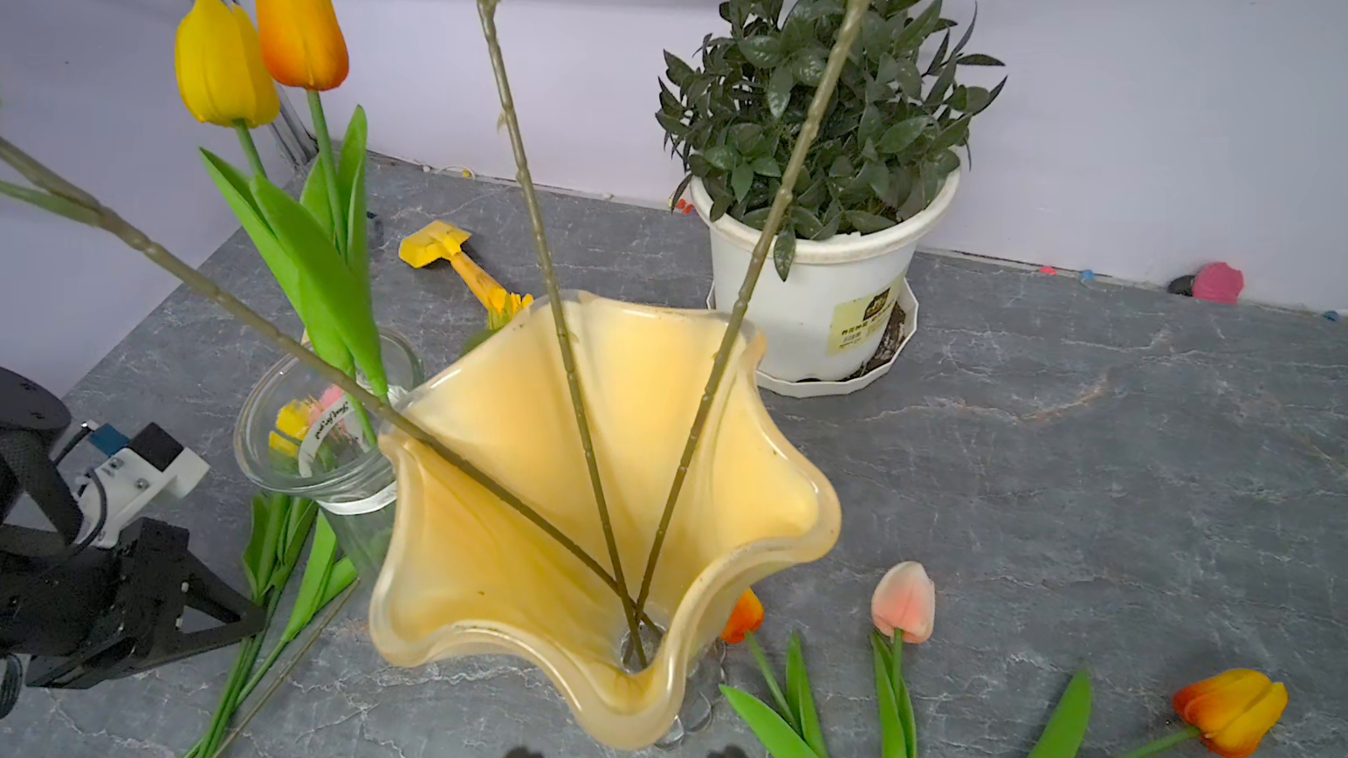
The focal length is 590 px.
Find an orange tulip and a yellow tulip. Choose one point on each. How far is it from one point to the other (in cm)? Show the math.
Orange tulip: pixel (299, 19), depth ≈ 22.5 cm
Yellow tulip: pixel (225, 58), depth ≈ 23.3 cm
Difference across the image ≈ 3.5 cm
Depth difference = 23.3 - 22.5 = 0.8 cm
Distance = √(difference across the image² + depth difference²) = √(3.5² + 0.8²) = 3.6 cm
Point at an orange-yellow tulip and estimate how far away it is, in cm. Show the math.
Location: (1231, 712)
Edges: (1199, 737), (1267, 676)
Size in the image = √((1267 - 1199)² + (737 - 676)²) = 91 px
Physical size ≈ 4.4 cm
Distance from the camera = focal length × physical size / size in the image = 590 × 4.4 / 91 = 28.5 cm
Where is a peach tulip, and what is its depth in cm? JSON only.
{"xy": [904, 602], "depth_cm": 34.2}
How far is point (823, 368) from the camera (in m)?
0.439
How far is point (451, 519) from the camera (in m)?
0.194
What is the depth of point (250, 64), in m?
0.236
